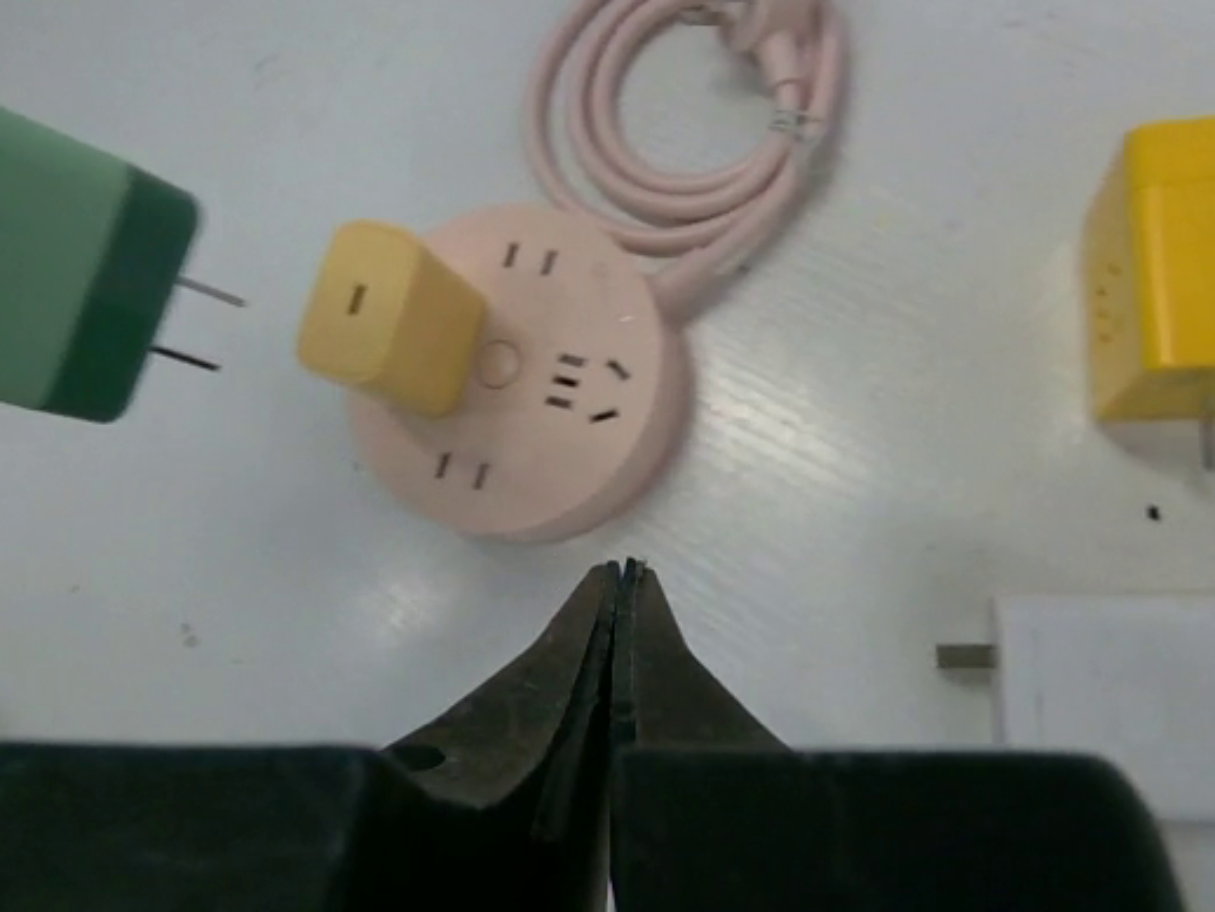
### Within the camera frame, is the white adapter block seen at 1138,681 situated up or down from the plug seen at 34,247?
down

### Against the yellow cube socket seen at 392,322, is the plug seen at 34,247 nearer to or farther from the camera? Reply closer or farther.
closer

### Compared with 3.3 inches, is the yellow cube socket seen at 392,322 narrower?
yes

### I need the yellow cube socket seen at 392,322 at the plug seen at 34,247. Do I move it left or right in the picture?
left

